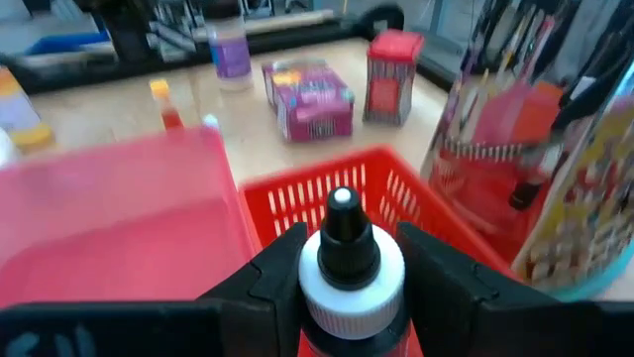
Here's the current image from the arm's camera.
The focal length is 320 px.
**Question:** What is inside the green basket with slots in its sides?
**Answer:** The slotted basket is red, and looks empty.

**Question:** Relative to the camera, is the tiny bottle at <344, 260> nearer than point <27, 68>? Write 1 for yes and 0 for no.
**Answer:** 1

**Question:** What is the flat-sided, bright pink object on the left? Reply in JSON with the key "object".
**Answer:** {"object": "plastic bin"}

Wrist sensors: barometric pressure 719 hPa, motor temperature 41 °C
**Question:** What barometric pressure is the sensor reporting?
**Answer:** 719 hPa

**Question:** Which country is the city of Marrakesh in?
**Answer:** Morocco

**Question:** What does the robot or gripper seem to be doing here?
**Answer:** Possibly moving items into or out of bins

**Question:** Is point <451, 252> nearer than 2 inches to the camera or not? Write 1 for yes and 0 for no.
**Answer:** 0

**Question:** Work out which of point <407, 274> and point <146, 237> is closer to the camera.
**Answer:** point <407, 274>

